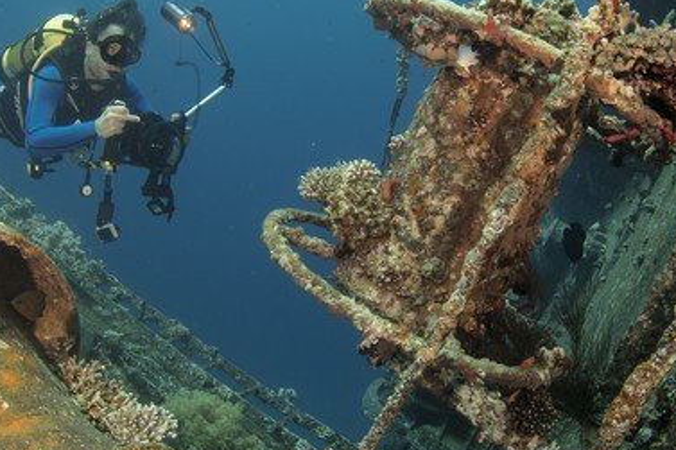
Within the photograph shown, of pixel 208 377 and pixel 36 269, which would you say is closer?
pixel 36 269

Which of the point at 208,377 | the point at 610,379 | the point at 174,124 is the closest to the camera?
the point at 610,379

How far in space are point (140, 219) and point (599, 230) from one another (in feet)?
203

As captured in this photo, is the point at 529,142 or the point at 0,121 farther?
the point at 0,121

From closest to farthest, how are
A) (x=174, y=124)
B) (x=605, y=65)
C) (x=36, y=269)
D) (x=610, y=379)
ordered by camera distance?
(x=605, y=65), (x=610, y=379), (x=36, y=269), (x=174, y=124)

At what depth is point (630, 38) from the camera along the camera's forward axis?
3039 millimetres

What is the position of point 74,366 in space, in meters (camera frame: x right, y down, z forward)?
(-1.82, 0.98, 4.81)

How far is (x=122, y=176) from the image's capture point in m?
70.1

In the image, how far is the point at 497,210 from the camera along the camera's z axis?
9.65 feet

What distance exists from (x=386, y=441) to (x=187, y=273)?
203ft

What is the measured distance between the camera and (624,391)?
101 inches

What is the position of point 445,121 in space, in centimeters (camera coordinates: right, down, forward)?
(54, -53, 355)

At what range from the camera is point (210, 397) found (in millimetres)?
7786

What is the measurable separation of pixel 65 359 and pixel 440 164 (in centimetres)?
305

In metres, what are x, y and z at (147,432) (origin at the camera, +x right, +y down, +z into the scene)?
(-1.22, 1.33, 4.48)

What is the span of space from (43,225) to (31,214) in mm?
524

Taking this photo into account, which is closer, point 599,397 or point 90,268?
point 599,397

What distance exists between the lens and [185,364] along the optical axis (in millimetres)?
9347

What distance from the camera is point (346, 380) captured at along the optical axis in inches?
2392

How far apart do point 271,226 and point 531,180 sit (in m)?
1.45

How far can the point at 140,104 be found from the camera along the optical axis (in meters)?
9.07

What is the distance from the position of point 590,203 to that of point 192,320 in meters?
55.2

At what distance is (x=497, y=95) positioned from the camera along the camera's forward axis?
136 inches
